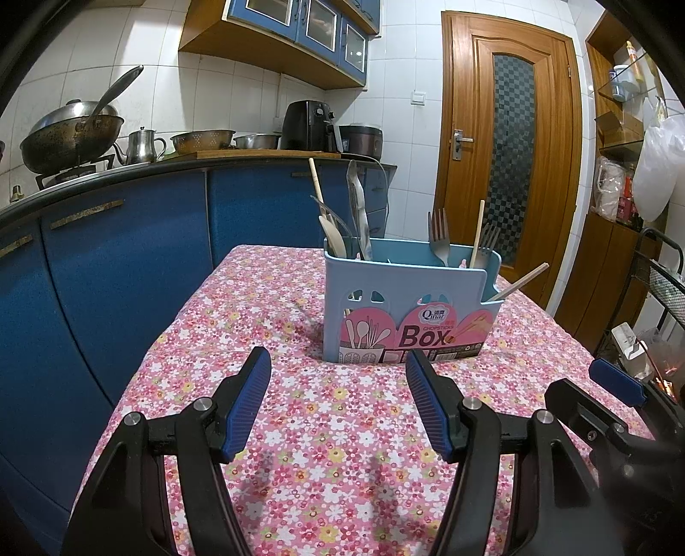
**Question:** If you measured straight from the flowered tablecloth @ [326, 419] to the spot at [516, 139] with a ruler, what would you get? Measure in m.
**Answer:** Approximately 1.614m

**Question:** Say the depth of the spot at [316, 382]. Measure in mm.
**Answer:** Approximately 226mm

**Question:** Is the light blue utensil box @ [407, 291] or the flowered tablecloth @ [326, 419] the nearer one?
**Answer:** The flowered tablecloth

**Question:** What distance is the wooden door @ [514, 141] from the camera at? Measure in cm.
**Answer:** Approximately 107.5cm

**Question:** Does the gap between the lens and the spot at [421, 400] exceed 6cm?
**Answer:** Yes

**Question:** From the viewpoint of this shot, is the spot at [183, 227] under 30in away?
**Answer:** Yes

